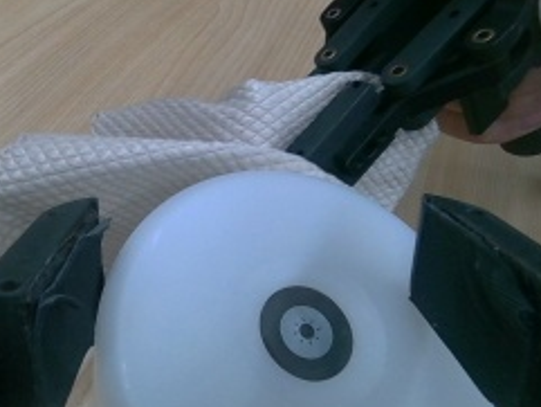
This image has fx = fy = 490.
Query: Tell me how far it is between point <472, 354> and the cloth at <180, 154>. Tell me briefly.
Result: 3.0 inches
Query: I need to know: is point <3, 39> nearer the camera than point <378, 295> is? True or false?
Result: False
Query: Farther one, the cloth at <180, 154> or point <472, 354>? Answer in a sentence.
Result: The more distant is the cloth at <180, 154>.
